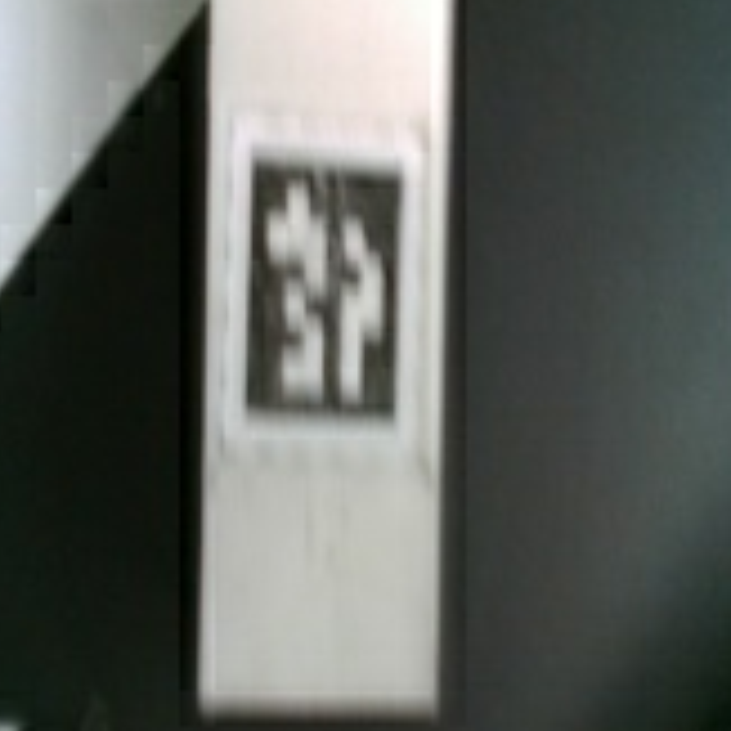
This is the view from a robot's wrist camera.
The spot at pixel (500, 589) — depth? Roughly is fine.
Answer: The spot at pixel (500, 589) sits about 12 cm away.
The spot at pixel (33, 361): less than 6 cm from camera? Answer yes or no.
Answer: No.
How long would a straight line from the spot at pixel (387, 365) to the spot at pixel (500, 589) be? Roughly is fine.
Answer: 4 cm
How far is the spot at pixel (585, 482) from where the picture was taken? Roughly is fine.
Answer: It's about 12 cm away.
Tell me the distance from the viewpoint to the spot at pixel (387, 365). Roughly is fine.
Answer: 9 cm, roughly.
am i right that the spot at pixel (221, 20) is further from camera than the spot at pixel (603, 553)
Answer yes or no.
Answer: No.
